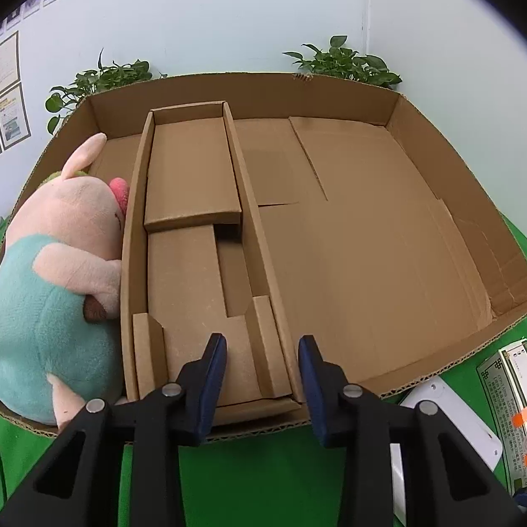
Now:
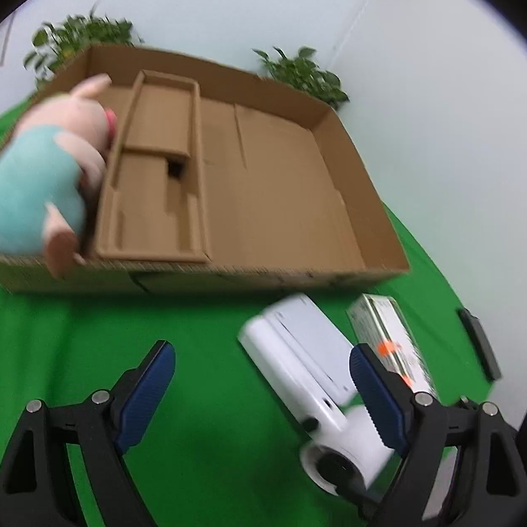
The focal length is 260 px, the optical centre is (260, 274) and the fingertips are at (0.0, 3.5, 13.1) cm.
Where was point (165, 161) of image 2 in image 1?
[209, 227]
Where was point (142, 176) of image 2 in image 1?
[180, 260]
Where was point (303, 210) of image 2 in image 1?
[409, 239]
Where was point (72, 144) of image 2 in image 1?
[59, 264]
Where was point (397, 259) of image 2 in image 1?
[526, 284]
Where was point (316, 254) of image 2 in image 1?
[440, 315]
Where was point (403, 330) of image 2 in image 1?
out of view
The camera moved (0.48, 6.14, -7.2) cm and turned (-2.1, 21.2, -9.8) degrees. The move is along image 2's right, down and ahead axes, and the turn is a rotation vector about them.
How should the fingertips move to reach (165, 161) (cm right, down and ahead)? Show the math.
Match in image 1: (209, 227)
Lens distortion: too large to triangulate
Estimated depth ≈ 22.2 cm
Right of the camera ≈ -9.3 cm
Down from the camera ≈ -11.0 cm
Offset = (right, down, depth) - fingertips = (-9.3, -11.0, 22.2) - (0.0, 3.5, 13.1) = (-9.3, -14.5, 9.1) cm
Would closing now pinch that exact spot? no
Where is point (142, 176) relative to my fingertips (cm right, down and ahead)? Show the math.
Match in image 1: (180, 260)
Lens distortion: too large to triangulate
Estimated depth ≈ 20.5 cm
Right of the camera ≈ -10.7 cm
Down from the camera ≈ -8.9 cm
Offset = (right, down, depth) - fingertips = (-10.7, -8.9, 20.5) - (0.0, 3.5, 13.1) = (-10.7, -12.4, 7.4) cm
Would closing now pinch that exact spot? no
